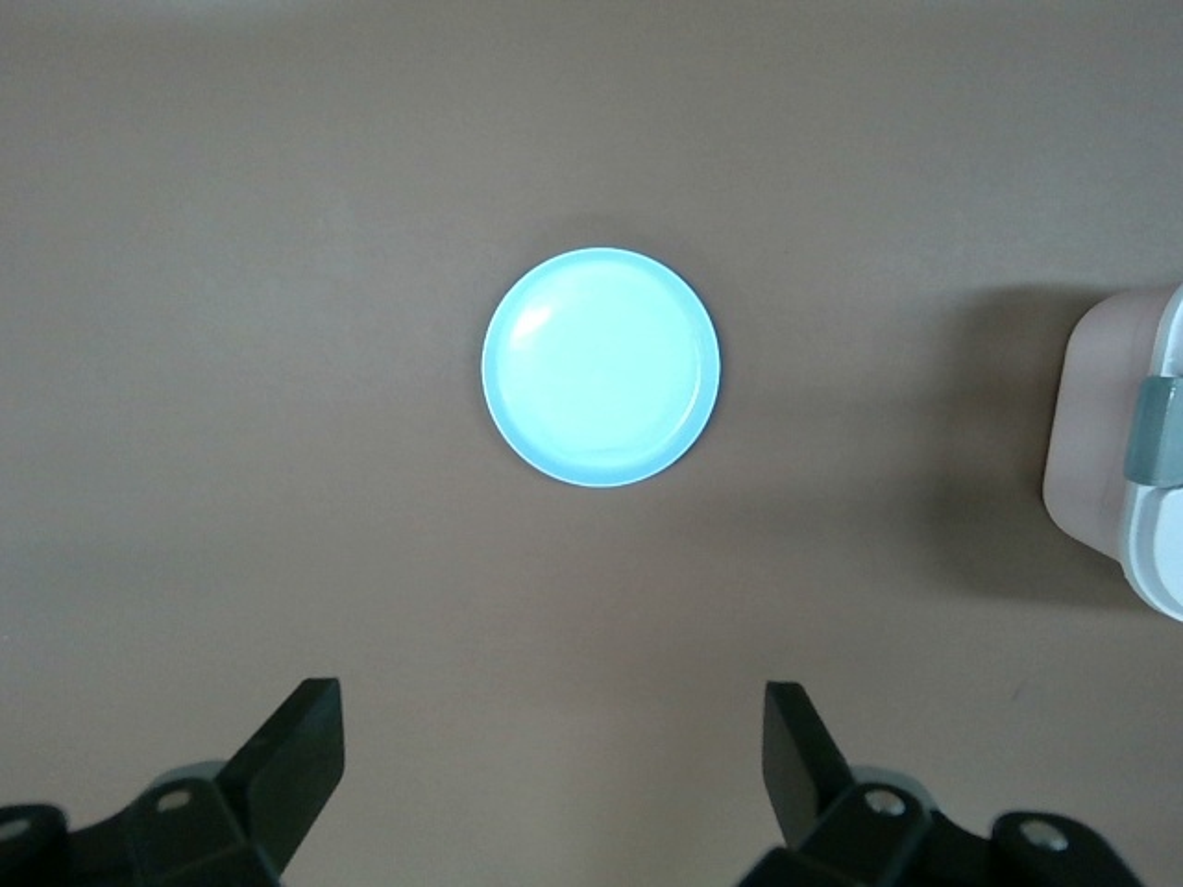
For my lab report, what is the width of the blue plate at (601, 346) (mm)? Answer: 186 mm
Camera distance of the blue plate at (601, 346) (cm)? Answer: 57.2 cm
